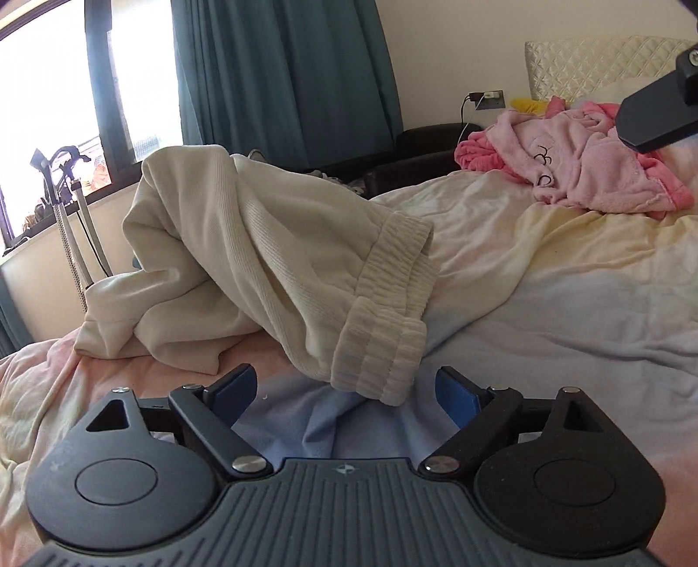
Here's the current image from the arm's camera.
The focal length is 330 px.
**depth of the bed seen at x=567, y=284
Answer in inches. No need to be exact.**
10 in from the camera.

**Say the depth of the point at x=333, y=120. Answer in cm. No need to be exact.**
That's 156 cm.

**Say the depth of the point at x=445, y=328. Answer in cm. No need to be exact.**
I'd estimate 23 cm.

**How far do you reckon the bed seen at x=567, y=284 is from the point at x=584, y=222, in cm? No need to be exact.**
My estimate is 19 cm.

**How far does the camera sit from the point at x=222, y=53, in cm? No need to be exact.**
114 cm from the camera.

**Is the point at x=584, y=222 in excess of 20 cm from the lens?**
Yes.

